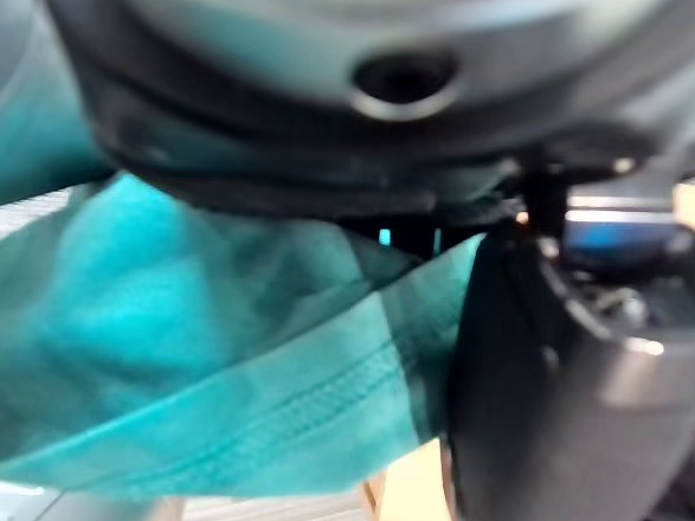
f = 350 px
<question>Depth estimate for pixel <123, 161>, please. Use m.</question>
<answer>0.064</answer>
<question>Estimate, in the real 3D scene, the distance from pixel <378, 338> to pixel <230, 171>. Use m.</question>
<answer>0.044</answer>
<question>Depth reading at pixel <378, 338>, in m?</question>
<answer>0.076</answer>
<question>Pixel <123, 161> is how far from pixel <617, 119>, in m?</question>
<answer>0.076</answer>
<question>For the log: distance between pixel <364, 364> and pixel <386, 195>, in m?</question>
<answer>0.037</answer>
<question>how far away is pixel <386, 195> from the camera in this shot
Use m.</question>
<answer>0.060</answer>
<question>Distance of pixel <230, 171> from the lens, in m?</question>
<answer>0.063</answer>
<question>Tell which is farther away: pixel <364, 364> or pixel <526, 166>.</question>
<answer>pixel <364, 364></answer>
